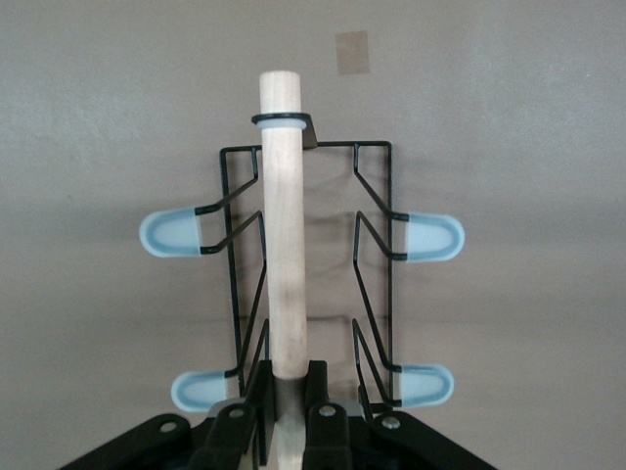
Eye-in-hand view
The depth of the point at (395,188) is thirty centimetres.
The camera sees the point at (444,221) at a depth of fifteen centimetres.
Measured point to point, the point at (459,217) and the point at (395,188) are six centimetres apart.
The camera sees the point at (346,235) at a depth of thirty-one centimetres.
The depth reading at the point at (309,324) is thirty-two centimetres.
